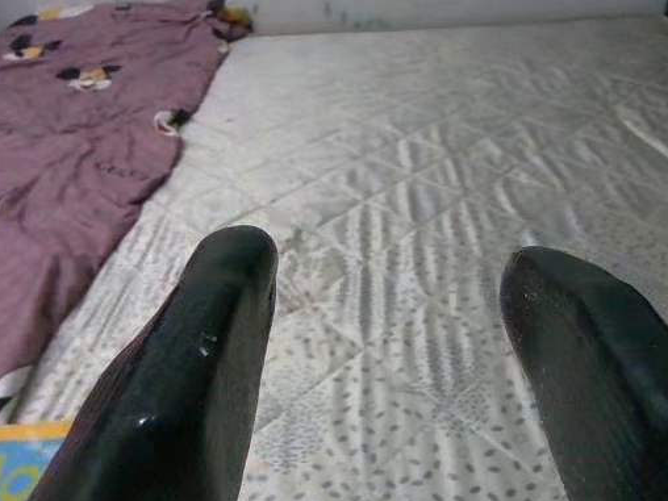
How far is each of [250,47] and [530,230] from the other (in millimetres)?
918

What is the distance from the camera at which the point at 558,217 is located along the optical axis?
69.0 centimetres

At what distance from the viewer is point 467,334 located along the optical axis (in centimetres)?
54.2

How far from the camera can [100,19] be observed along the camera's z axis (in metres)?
1.321

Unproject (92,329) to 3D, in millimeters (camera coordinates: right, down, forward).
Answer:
(-260, 85, 592)

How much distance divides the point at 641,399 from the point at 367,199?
0.698m

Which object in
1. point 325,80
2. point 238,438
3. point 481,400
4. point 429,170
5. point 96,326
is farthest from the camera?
point 325,80

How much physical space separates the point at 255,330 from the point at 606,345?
53 millimetres

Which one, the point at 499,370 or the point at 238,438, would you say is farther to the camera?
the point at 499,370

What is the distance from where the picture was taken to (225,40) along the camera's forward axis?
1317mm

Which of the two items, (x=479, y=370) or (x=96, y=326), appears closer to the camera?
(x=479, y=370)

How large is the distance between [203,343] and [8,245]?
2.410 feet

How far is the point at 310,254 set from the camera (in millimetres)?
665

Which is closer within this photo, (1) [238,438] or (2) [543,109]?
(1) [238,438]

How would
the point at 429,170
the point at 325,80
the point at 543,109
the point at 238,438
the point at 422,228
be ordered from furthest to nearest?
1. the point at 325,80
2. the point at 543,109
3. the point at 429,170
4. the point at 422,228
5. the point at 238,438

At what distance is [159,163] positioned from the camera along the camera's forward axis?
2.819 ft

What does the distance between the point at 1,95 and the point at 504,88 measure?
100.0cm

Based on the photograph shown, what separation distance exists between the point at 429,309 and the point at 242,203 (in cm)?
32.9

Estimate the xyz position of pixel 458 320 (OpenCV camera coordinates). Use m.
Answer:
(0.130, 0.073, 0.560)

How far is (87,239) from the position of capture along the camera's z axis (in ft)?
2.279

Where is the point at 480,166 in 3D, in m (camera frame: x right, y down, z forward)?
(0.222, -0.128, 0.800)

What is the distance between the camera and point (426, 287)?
60.2 cm

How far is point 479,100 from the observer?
98.9 centimetres
